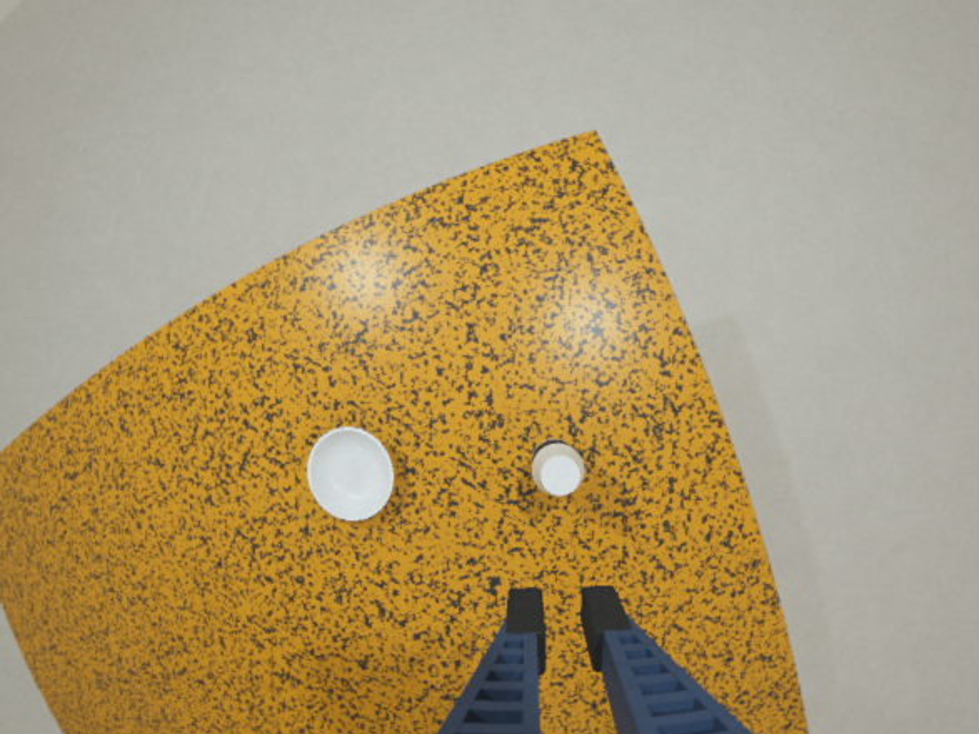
Operator: Which way is the bowl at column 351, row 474, left or right of the gripper jaws?
Robot: Left.
Operator: For alignment with the point at column 457, row 407, how should the TCP move across and up or down in its own frame, in m?
Robot: Left by 0.079 meters; up by 0.049 meters.
Operator: Tell me the distance between the camera and the bowl. Give it in m.
Robot: Approx. 0.479 meters.
